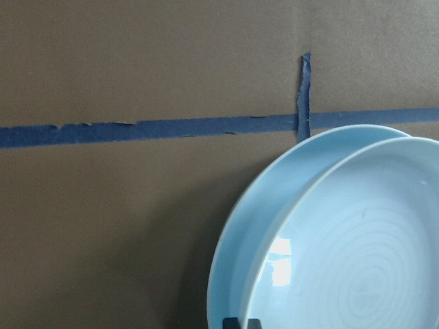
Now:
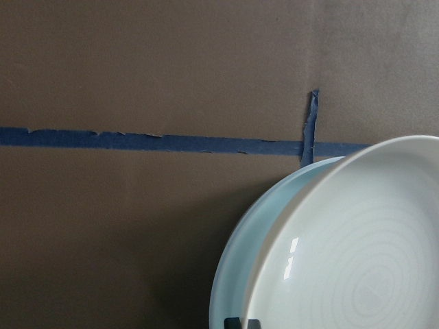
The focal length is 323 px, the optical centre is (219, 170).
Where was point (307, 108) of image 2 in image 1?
[299, 75]
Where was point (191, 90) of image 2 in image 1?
[164, 66]
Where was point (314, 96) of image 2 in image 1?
[306, 61]
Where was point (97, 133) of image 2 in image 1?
[58, 127]
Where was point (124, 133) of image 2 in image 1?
[90, 124]
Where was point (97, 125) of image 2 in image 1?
[57, 117]
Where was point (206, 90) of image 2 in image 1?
[181, 65]
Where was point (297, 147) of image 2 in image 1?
[291, 121]
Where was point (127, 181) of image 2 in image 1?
[100, 179]
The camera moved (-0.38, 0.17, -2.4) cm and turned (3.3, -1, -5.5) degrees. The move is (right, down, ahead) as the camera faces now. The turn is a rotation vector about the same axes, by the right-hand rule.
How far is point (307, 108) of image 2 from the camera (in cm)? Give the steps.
In image 1: (299, 75)
Lens distortion: small
With the camera's turn undone = (299, 75) rotated by (-3.3, 1, 5.5) degrees = (312, 103)
Shift in x = 312 - 307 = 5 px, too small to triangulate
Estimated depth ~ 21.3 cm
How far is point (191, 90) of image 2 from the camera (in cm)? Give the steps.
In image 1: (164, 66)
Lens distortion: small
With the camera's turn undone = (164, 66) rotated by (-3.3, 1, 5.5) degrees = (180, 82)
Shift in x = 180 - 191 = -11 px
Pixels from centre = 180 - 219 = -39 px
Depth = (focal length * move right - pixels from centre * move ahead) / shift = (323 * (-0.38) - (-39) * (-2.4)) / (-11) = (-122.74 - 93.6) / (-11) = -216.34 / (-11) = 19.7 cm
